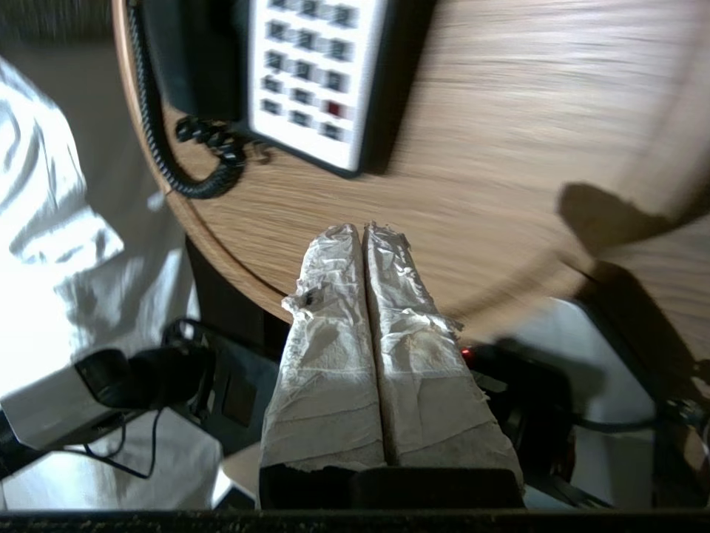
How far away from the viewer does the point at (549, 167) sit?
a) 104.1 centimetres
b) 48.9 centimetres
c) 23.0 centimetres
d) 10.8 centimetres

c

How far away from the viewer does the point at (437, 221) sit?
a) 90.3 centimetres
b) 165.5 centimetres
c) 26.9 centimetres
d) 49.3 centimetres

c

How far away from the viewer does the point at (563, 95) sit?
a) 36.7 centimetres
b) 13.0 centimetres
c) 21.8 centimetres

c

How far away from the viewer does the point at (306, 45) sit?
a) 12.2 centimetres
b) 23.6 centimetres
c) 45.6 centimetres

b

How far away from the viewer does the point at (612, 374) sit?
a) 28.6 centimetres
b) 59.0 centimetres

b

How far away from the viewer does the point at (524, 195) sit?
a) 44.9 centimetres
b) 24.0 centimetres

b

